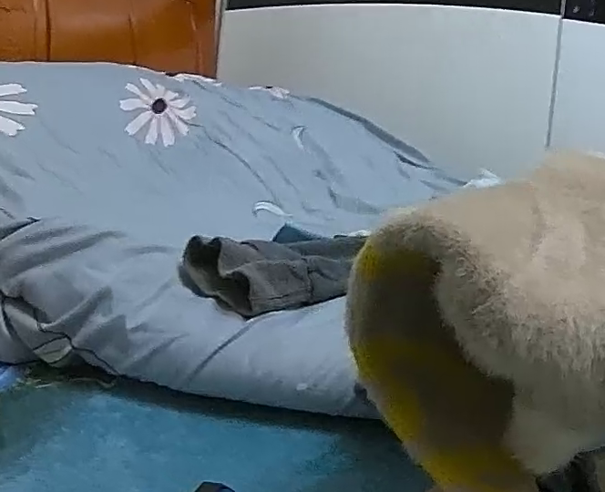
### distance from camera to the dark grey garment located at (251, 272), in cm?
39.1

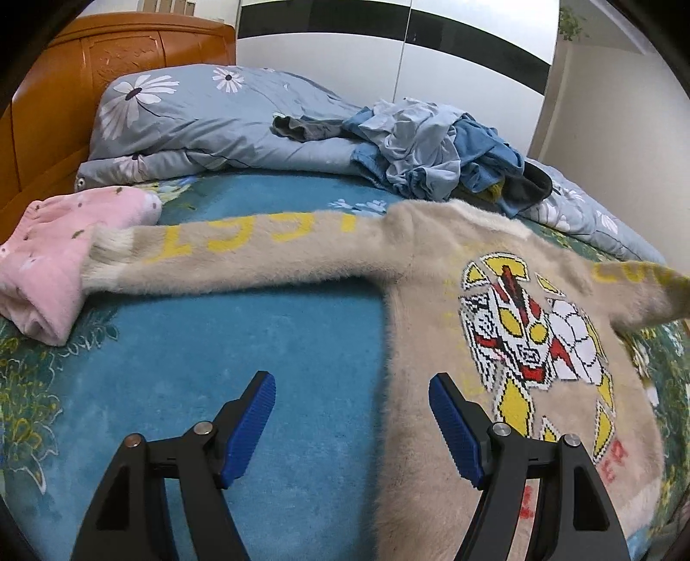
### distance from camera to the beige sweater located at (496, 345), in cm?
18.7

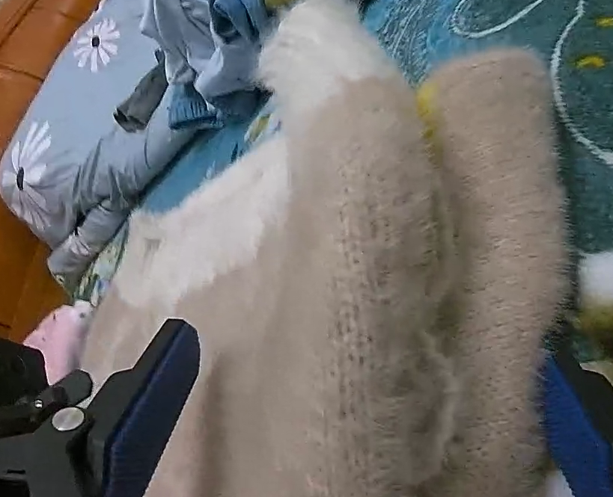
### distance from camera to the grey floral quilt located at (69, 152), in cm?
78.7

